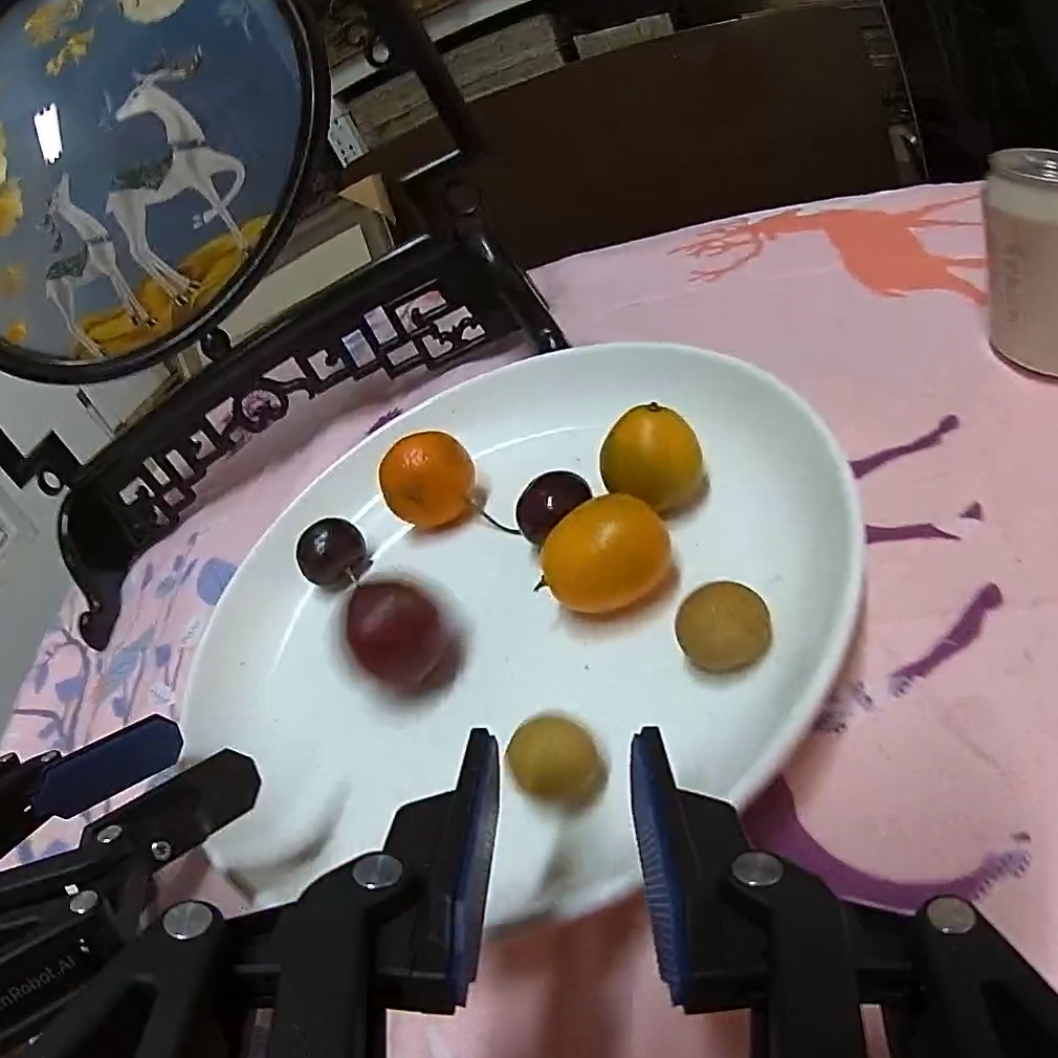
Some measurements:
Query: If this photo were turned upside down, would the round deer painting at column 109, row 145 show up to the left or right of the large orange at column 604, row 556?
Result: Right
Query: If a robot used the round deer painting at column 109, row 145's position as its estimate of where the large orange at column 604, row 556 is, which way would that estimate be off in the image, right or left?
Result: Left
